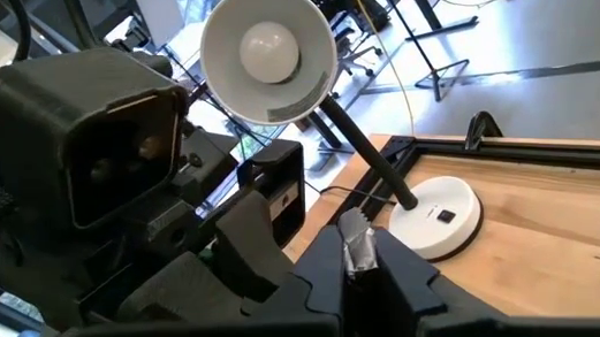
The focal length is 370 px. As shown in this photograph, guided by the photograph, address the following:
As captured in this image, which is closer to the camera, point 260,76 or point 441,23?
point 260,76

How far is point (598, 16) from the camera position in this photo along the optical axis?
1.93 metres

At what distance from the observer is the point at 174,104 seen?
0.14 meters

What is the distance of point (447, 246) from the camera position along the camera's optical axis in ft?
1.45

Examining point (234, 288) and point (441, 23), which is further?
point (441, 23)

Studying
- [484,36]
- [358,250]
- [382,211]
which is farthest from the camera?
[484,36]

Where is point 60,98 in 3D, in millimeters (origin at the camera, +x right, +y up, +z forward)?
(-68, 20, 111)

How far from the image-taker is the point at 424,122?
236.6 centimetres

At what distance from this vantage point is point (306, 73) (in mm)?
383

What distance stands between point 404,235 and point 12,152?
0.44 meters

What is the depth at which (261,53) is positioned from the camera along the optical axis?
1.219ft

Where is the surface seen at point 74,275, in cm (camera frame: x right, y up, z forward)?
(-7.8, -3.7, 13.3)

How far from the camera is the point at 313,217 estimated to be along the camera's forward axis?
71.5cm

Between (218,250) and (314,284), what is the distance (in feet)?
0.28

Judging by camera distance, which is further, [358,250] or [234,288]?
[234,288]

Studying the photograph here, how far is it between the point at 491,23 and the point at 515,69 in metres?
0.75

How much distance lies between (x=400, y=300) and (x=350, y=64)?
368.3 centimetres

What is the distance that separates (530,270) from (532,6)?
2.77 metres

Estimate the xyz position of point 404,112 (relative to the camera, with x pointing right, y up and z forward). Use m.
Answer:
(0.746, 0.400, 2.624)

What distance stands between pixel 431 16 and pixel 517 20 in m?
0.85

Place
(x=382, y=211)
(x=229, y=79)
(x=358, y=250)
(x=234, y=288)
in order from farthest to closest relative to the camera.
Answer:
1. (x=382, y=211)
2. (x=229, y=79)
3. (x=234, y=288)
4. (x=358, y=250)

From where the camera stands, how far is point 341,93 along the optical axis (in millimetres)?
3527

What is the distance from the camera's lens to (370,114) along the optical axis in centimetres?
297.3
